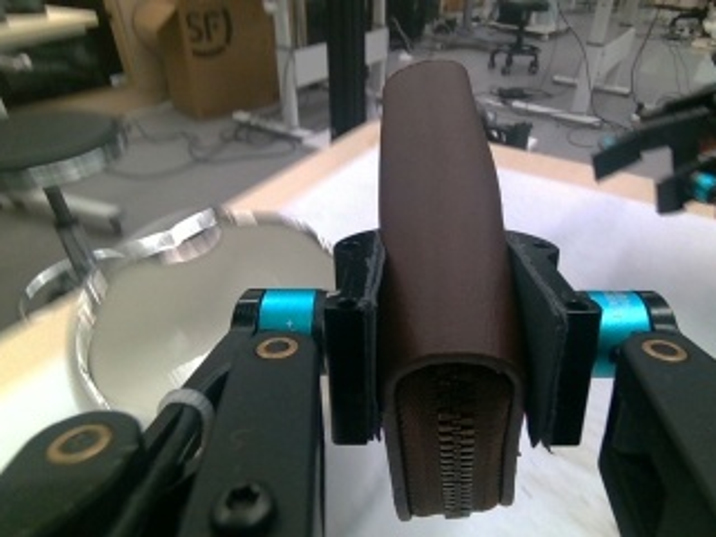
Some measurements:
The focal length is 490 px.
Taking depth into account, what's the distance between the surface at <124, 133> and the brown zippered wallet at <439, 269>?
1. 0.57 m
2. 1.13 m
2
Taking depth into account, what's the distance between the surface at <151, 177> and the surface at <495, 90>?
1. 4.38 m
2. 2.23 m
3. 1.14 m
2
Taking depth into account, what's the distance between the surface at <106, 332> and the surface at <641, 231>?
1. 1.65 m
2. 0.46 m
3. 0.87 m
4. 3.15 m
2
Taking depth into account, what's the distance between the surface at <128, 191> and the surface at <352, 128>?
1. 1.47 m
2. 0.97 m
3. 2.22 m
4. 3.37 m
2
